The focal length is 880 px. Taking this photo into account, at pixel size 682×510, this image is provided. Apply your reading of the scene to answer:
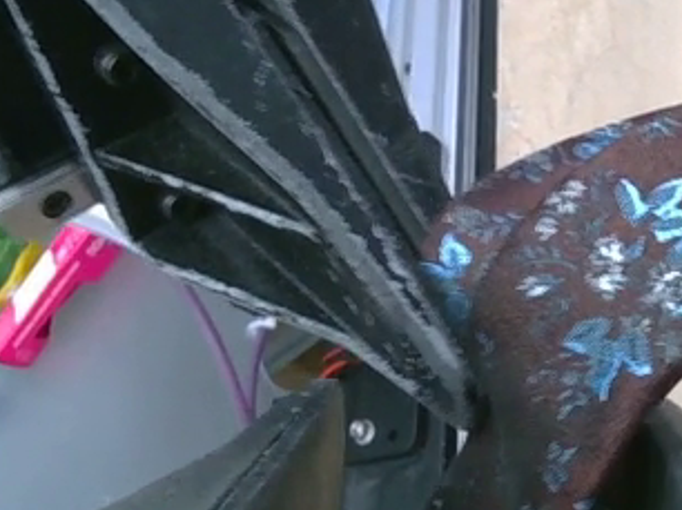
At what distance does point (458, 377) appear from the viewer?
0.405ft

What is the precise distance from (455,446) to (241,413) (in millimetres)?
164

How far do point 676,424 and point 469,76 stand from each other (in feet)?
1.490

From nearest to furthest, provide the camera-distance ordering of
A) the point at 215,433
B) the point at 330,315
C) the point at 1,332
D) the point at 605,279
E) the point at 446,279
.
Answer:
the point at 605,279
the point at 446,279
the point at 330,315
the point at 215,433
the point at 1,332

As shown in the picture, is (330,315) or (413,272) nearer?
(413,272)

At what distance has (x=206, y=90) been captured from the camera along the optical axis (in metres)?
0.123

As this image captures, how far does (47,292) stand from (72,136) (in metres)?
0.589

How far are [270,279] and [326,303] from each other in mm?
14

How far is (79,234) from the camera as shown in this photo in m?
0.727

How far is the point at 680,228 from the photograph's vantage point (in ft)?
0.314

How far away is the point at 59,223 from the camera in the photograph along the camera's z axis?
0.176m

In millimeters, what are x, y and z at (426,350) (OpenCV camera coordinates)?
(12, 14, 125)

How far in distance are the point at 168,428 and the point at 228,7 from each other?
509mm

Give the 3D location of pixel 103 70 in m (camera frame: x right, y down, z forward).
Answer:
(-0.037, -0.030, 0.150)

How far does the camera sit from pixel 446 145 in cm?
52.5

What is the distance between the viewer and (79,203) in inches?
6.92

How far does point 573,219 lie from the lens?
10.4 cm

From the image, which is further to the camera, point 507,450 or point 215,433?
point 215,433

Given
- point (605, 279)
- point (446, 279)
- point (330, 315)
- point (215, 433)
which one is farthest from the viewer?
point (215, 433)

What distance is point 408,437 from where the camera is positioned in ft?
1.471

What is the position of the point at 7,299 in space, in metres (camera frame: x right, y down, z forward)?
(-0.272, 0.038, 0.777)

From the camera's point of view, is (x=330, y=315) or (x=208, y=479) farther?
(x=330, y=315)

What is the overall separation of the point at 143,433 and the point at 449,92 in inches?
12.12
